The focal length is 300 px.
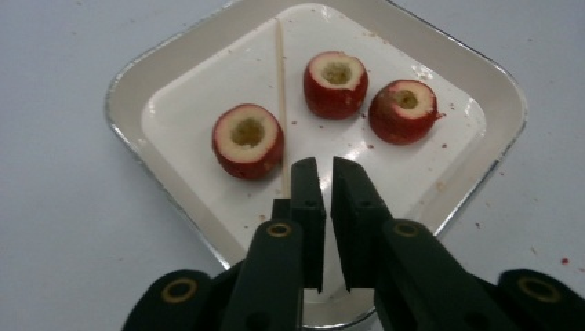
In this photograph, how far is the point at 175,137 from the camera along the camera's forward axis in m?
0.143

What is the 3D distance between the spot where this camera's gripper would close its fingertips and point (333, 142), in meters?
0.034

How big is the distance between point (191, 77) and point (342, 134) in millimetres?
86

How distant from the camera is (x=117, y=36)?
0.581 feet

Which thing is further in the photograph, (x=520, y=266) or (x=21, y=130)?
(x=21, y=130)

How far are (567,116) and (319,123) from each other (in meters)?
0.128

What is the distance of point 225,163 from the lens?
0.120m

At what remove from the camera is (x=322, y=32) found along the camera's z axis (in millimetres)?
175

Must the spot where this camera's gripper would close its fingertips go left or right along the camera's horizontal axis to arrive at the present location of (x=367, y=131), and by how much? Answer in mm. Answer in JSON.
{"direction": "right", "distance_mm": 26}

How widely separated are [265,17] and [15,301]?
17.7 centimetres

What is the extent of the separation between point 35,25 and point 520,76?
0.285 metres

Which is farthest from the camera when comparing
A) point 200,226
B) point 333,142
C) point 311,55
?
point 311,55

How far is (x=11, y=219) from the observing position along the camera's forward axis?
12.7 cm

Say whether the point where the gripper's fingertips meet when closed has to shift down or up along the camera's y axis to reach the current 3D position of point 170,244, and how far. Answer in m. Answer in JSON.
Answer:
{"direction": "down", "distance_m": 0.025}

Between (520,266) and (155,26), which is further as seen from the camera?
(155,26)

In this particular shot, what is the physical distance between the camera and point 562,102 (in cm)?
15.5

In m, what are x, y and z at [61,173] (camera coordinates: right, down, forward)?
(-0.107, 0.003, 0.137)

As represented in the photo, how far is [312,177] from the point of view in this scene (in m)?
0.089

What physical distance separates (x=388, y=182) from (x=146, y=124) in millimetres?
118

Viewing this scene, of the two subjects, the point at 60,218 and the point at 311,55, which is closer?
the point at 60,218

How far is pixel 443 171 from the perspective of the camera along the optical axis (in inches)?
5.31

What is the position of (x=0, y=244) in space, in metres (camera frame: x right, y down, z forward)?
(-0.120, 0.033, 0.123)

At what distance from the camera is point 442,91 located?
15.5 cm

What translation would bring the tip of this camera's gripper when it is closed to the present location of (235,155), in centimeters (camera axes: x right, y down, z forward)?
(-3.2, -1.2, 0.4)

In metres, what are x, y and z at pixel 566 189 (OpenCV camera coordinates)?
(0.123, 0.011, 0.134)

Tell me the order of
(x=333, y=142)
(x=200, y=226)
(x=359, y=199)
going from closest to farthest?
(x=359, y=199) < (x=200, y=226) < (x=333, y=142)

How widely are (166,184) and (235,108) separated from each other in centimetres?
4.1
